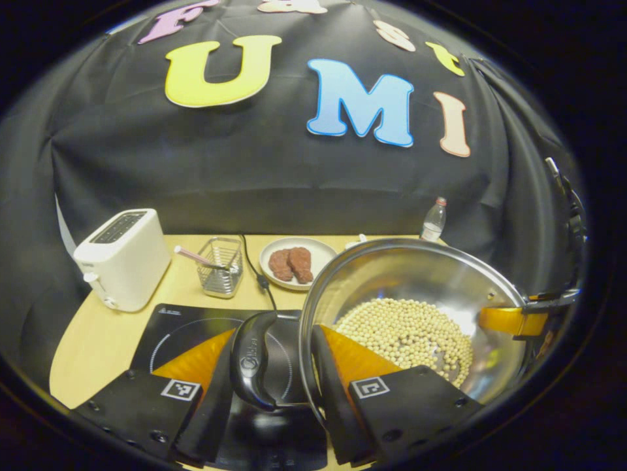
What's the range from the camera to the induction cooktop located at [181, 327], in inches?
Roughly 10.6in from the viewpoint.
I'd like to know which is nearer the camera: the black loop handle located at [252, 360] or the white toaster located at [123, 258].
The black loop handle, it seems.
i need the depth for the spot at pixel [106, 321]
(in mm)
Depth: 250mm.
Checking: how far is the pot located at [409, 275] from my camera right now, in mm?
Roughly 238mm from the viewpoint.
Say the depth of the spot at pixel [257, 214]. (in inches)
Around 25.4in.
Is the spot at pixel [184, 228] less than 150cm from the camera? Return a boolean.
true
